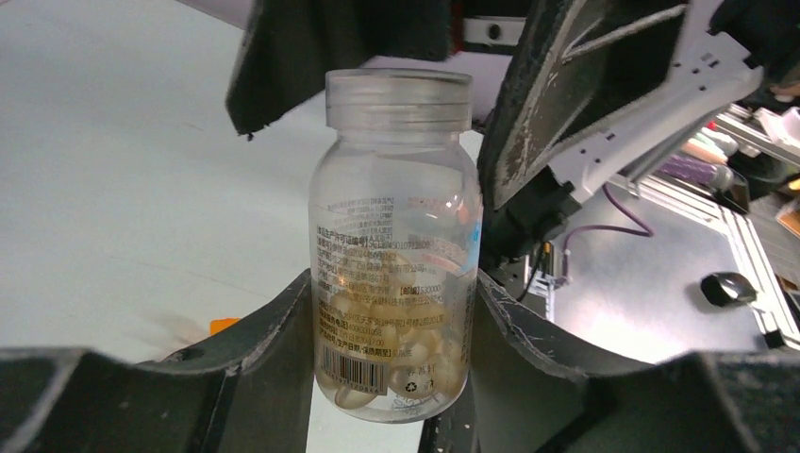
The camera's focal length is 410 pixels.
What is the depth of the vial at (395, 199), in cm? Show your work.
True span ≈ 9.1 cm
Edge pixels: (395, 70), (395, 422)
Apparent span = 422 − 70 = 352 px
Distance = focal length × true span ÷ apparent span = 410 × 9.1 ÷ 352 = 10.6 cm
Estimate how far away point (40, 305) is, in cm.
35.9
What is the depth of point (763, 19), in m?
0.357
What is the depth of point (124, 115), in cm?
50.6
